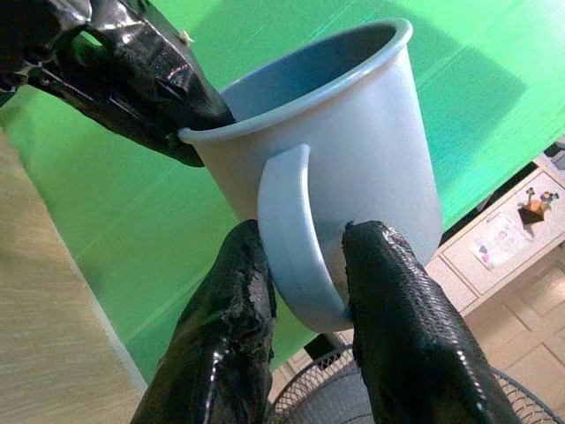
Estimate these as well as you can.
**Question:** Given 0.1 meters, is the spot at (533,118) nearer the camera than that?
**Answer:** No.

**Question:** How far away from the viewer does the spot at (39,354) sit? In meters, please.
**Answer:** 0.20 meters.

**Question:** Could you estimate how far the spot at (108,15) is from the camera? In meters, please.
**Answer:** 0.09 meters.

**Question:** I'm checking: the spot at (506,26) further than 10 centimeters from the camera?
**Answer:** Yes.

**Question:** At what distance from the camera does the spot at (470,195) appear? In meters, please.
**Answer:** 0.21 meters.

